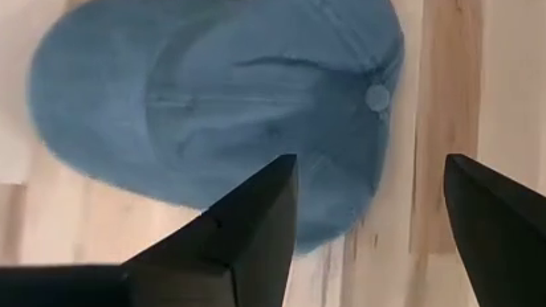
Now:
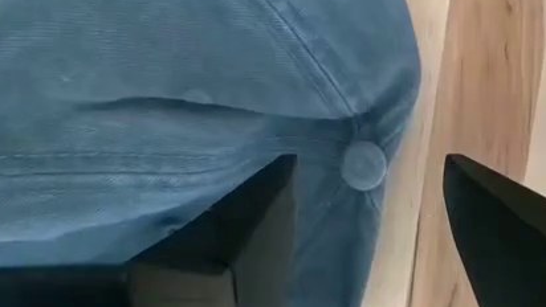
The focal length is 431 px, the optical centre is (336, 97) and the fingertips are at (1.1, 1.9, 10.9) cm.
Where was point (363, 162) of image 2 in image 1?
[376, 95]
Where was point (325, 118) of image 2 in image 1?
[354, 71]
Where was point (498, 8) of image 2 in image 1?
[452, 10]
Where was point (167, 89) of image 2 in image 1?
[276, 52]
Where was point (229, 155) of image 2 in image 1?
[307, 87]
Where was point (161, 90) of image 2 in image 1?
[274, 52]
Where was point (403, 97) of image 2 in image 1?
[396, 57]
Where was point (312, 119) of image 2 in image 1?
[347, 72]
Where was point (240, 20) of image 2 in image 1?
[310, 18]
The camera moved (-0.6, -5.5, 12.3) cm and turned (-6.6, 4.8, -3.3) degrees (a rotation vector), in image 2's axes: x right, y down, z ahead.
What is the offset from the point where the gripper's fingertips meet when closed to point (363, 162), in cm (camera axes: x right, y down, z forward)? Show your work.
In image 1: (376, 95)
Lens distortion: small
Without the rotation = (376, 95) rotated by (6.6, -4.8, 3.3) degrees = (341, 46)
Shift in y = 46 - 162 = -116 px
Pixels from centre = 46 - 97 = -51 px
Depth = (focal length * move down - pixels from centre * move ahead) / shift = (431 * (-5.5) - (-51) * 12.3) / (-116) = (-2370.5 - (-627.3)) / (-116) = -1743.2 / (-116) = 15.0 cm
Right of the camera = (x - centre x) * depth / focal length = (363 - 336) * 15.0 / 431 = 0.9 cm
Down from the camera = (y - centre y) * depth / focal length = (162 - 97) * 15.0 / 431 = 2.3 cm
From the fingertips = (right, down, depth) - fingertips = (0.9, 2.3, 15.0) - (1.1, 1.9, 10.9) = (-0.2, 0.4, 4.1) cm
Would closing now pinch that exact spot? no
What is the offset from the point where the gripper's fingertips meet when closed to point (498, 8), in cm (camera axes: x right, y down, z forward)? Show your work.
In image 1: (452, 10)
Lens distortion: small
Without the rotation = (452, 10) rotated by (6.6, -4.8, 3.3) degrees = (423, -35)
Shift in x = 423 - 498 = -75 px
Pixels from centre = 423 - 336 = 87 px
Depth = (focal length * move right - pixels from centre * move ahead) / shift = (431 * (-0.6) - 87 * 12.3) / (-75) = (-258.6 - 1070.1) / (-75) = -1328.7 / (-75) = 17.7 cm
Right of the camera = (x - centre x) * depth / focal length = (498 - 336) * 17.7 / 431 = 6.7 cm
Down from the camera = (y - centre y) * depth / focal length = (8 - 97) * 17.7 / 431 = -3.7 cm
From the fingertips = (right, down, depth) - fingertips = (6.7, -3.7, 17.7) - (1.1, 1.9, 10.9) = (5.6, -5.6, 6.8) cm
Would closing now pinch that exact spot? no
